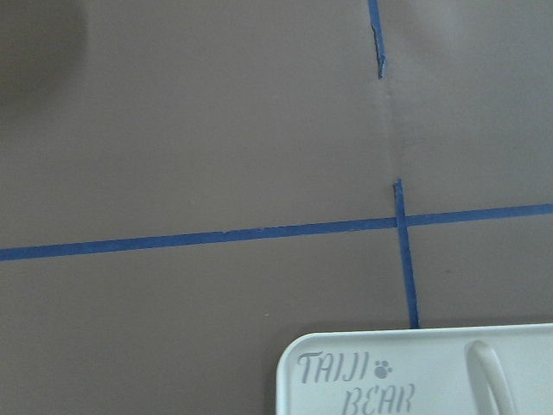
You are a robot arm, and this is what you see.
The spot at (149,89) is how far from the camera?
A) 164.6 cm
B) 37.2 cm
C) 346.1 cm
D) 78.3 cm
B) 37.2 cm
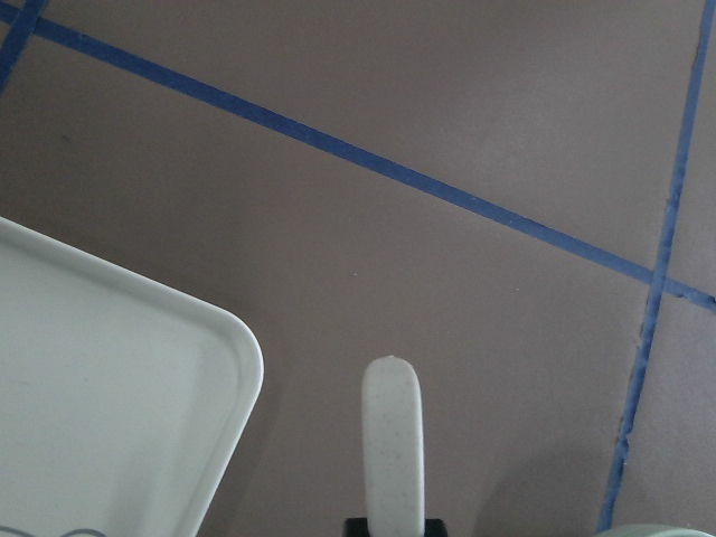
The spot at (66,258) is how far from the camera?
A) 9.9 cm
B) 40.1 cm
C) 25.2 cm
D) 15.8 cm
C) 25.2 cm
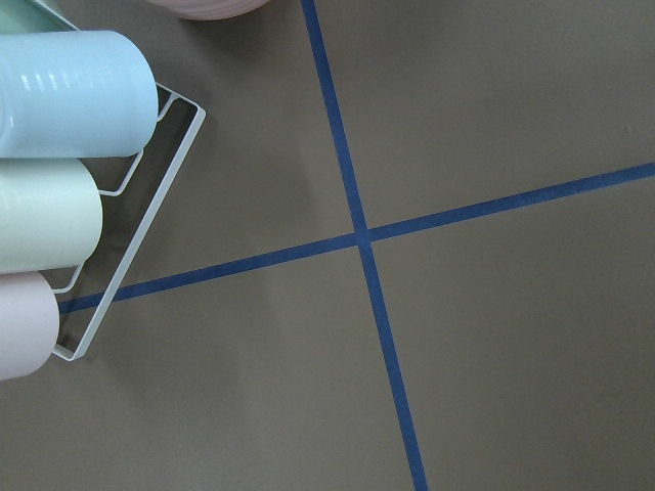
The spot at (76,430) is how far from the camera?
A) 84.6 cm
B) 39.0 cm
C) 18.0 cm
B) 39.0 cm
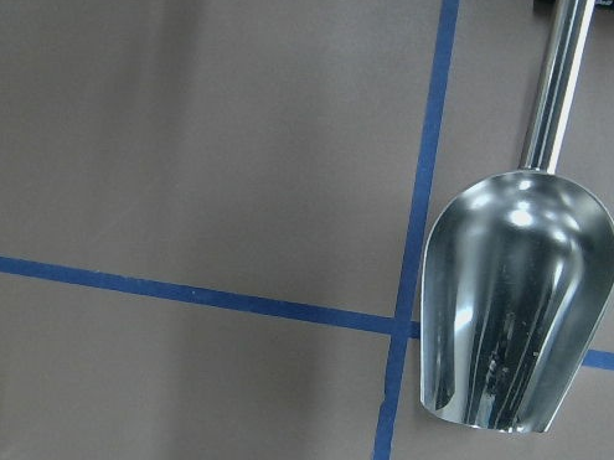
The spot at (226,153) is how far from the camera?
A) 132.7 cm
B) 256.7 cm
C) 68.6 cm
D) 35.4 cm
D) 35.4 cm
